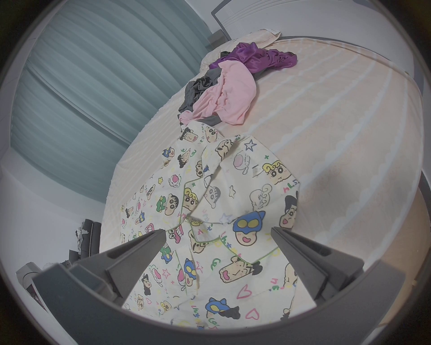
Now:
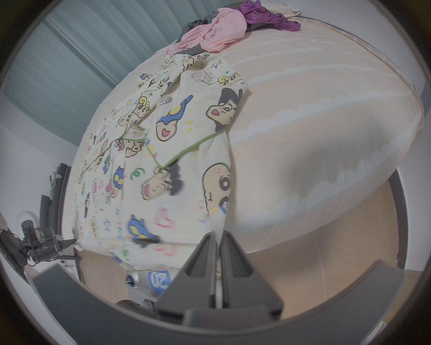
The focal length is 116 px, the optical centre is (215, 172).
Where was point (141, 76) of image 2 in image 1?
[164, 152]
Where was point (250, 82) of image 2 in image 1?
[297, 175]
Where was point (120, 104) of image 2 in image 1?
[151, 181]
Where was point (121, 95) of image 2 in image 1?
[142, 163]
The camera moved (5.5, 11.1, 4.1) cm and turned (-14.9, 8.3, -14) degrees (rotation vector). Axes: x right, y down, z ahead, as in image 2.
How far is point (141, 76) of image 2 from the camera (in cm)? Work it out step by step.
Same point in image 1: (164, 152)
Lens distortion: too large to triangulate
Estimated depth ≈ 25.6 cm
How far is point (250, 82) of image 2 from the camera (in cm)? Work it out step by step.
Same point in image 1: (297, 175)
Lens distortion: too large to triangulate
Estimated depth ≈ 12.9 cm
